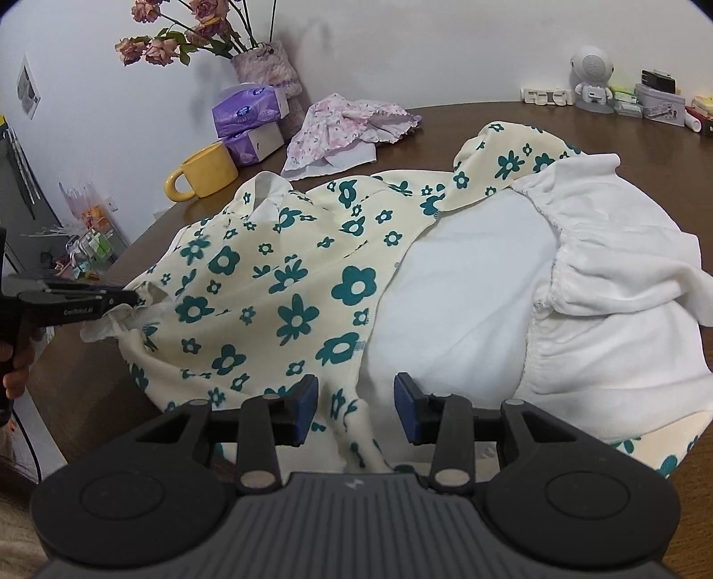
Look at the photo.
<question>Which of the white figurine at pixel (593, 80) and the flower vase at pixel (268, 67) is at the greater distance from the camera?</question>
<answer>flower vase</answer>
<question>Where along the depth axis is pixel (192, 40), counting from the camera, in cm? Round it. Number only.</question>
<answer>49</answer>
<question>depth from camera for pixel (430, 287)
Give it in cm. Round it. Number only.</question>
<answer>21</answer>
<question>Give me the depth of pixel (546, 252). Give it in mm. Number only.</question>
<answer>205</answer>
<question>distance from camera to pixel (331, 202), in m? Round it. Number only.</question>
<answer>0.32</answer>
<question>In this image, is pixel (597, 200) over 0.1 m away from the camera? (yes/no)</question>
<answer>yes</answer>
